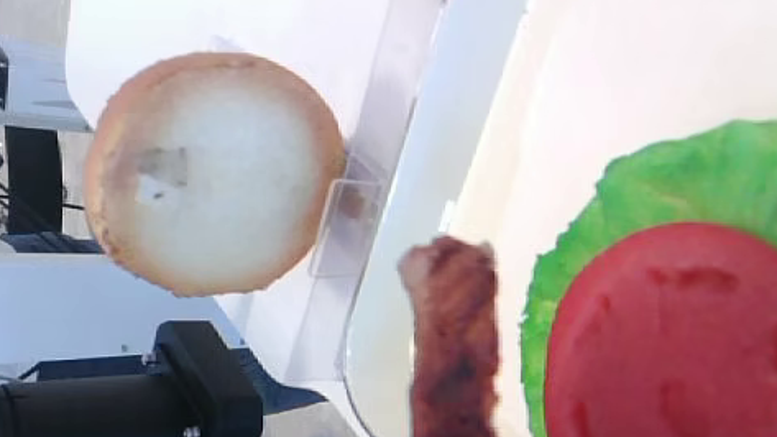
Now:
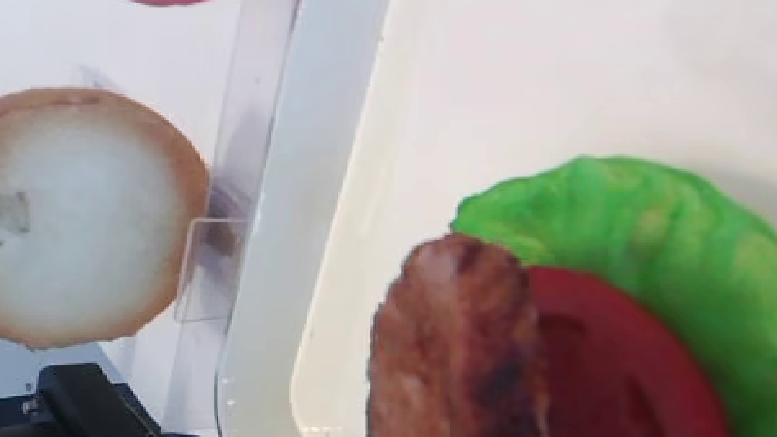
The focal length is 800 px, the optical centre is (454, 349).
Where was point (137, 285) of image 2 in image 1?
[272, 241]
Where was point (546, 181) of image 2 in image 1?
[697, 144]
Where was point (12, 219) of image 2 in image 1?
[173, 173]
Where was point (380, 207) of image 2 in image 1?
[512, 173]
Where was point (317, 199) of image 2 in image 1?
[451, 165]
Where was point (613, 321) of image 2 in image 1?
[764, 273]
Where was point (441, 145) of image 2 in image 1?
[580, 114]
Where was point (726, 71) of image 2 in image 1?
out of view
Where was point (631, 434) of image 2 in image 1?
[776, 380]
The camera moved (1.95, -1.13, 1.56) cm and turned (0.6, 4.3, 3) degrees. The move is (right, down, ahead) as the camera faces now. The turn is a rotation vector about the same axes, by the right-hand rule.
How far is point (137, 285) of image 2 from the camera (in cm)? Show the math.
Match in image 1: (272, 241)
Lens distortion: small
Without the rotation = (272, 241) rotated by (-0.6, -4.3, -3) degrees = (203, 259)
Disparity in x = 203 - 137 = 66 px
Pixels from centre = 203 - 454 = -251 px
Depth = (focal length · move right - pixels from centre · move ahead) / disparity = (800 · 1.95 - (-251) · 1.56) / 66 = (1560 - (-391.56)) / 66 = 1951.56 / 66 = 29.6 cm
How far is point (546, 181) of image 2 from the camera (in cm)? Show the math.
Match in image 1: (697, 144)
Lens distortion: small
Without the rotation = (697, 144) rotated by (-0.6, -4.3, -3) degrees = (622, 146)
Disparity in x = 622 - 546 = 76 px
Pixels from centre = 622 - 454 = 168 px
Depth = (focal length · move right - pixels from centre · move ahead) / disparity = (800 · 1.95 - 168 · 1.56) / 76 = (1560 - 262.08) / 76 = 1297.92 / 76 = 17.1 cm
